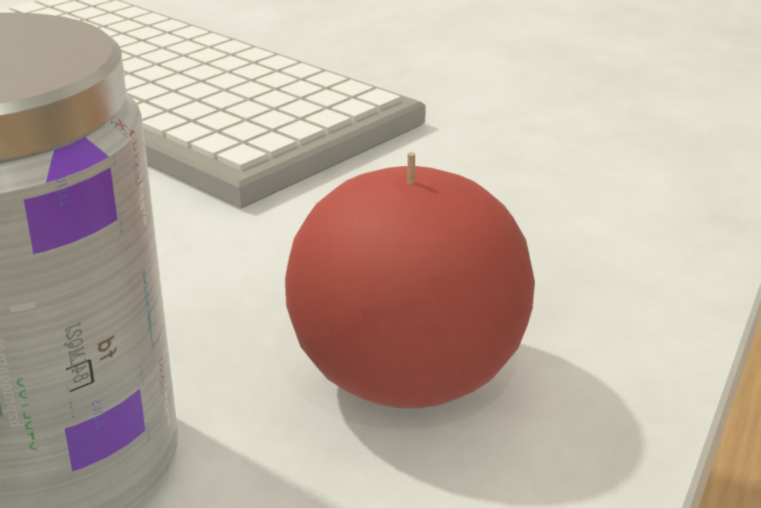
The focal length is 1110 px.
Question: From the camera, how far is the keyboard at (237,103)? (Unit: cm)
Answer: 57.3

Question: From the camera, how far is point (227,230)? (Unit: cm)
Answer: 49.0

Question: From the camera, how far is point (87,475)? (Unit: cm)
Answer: 31.3

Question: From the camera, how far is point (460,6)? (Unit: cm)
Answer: 76.6

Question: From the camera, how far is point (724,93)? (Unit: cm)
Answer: 62.9

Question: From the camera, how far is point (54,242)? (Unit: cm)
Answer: 27.7

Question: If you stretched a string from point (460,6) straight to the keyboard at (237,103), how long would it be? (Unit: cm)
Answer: 24.9

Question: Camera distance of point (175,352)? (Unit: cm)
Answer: 41.0

